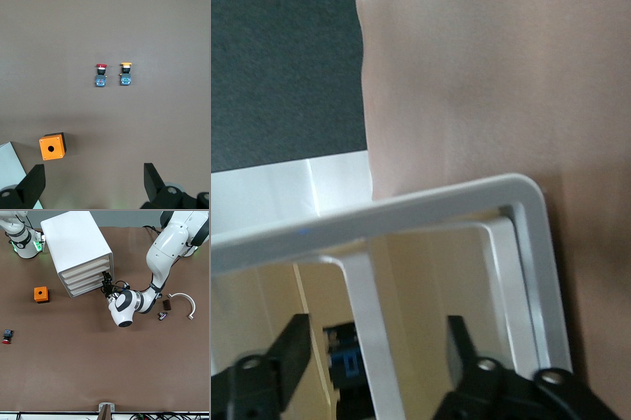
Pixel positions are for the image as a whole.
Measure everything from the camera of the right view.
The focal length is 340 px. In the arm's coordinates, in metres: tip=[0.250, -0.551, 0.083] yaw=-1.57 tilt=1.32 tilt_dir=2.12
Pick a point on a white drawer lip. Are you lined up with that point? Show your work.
White drawer lip: at (370, 324)
Where the gripper would land, going straight down: (487, 311)
Error right in the picture ≈ 0.013 m (as if seen from straight overhead; perspective puts the point's pixel left of the landing spot)
Error up in the picture ≈ 0.033 m (as if seen from straight overhead; perspective puts the point's pixel below the landing spot)
Picture right, in the arm's axes = (cos(yaw), sin(yaw)) = (cos(-1.57), sin(-1.57)) = (0.001, -1.000)
Picture up, in the arm's axes = (-sin(yaw), cos(yaw)) = (1.000, 0.001)
Move = error right * picture right + error up * picture up = 0.013 * (0.001, -1.000) + 0.033 * (1.000, 0.001) = (0.033, -0.013) m
New position = tip + move = (0.250, -0.551) + (0.033, -0.013) = (0.283, -0.564) m
Distance to move = sqrt(0.033^2 + (-0.013)^2) = 0.035 m
Lined up (within 0.02 m)? 0.035 >= 0.02, so no
